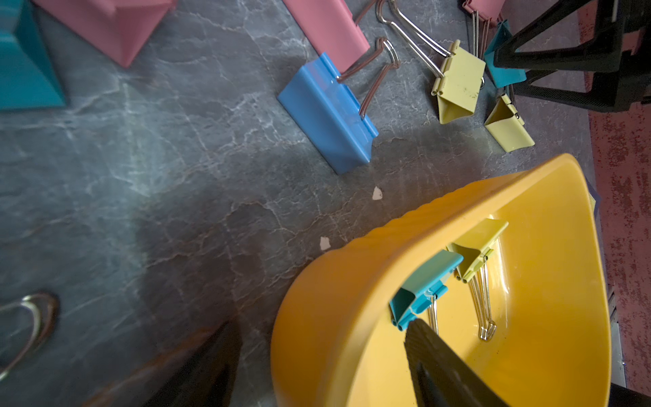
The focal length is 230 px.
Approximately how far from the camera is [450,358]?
0.233 ft

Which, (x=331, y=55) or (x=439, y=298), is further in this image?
(x=439, y=298)

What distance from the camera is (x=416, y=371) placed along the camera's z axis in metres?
0.087

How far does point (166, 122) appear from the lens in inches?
3.58

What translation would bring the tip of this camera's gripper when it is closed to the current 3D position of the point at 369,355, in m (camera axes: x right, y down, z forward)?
(0.027, 0.033, 0.037)

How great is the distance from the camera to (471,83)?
17.8cm

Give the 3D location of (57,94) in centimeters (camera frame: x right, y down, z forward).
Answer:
(-8.4, -3.2, 7.2)

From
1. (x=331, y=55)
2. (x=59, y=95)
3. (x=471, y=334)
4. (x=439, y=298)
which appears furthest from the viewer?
(x=471, y=334)

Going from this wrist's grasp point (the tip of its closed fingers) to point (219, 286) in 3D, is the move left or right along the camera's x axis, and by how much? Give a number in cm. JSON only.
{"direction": "left", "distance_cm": 4.4}

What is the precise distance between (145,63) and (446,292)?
0.705 feet

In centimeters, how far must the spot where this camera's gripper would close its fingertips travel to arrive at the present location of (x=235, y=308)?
3.9

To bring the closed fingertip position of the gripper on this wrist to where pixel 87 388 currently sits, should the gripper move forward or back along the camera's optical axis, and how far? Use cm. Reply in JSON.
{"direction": "back", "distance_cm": 2.1}

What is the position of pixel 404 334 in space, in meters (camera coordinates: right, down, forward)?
(0.052, 0.080, 0.147)

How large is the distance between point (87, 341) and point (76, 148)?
0.199ft

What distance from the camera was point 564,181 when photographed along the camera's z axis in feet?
0.502

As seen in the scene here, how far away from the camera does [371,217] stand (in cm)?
14.4

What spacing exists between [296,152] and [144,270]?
0.079 m

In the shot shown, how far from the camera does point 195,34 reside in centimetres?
9.8

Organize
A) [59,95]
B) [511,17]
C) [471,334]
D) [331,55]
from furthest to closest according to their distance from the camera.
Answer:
1. [511,17]
2. [471,334]
3. [331,55]
4. [59,95]

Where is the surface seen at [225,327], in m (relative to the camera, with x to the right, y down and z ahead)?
(-0.037, 0.045, 0.087)

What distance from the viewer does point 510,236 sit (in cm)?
20.1

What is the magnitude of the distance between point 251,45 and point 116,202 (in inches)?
3.41

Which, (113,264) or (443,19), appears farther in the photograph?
(443,19)

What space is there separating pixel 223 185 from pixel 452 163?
18.4 cm

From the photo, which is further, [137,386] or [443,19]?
[443,19]

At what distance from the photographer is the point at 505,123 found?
0.221 metres

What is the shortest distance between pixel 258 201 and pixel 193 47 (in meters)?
0.067
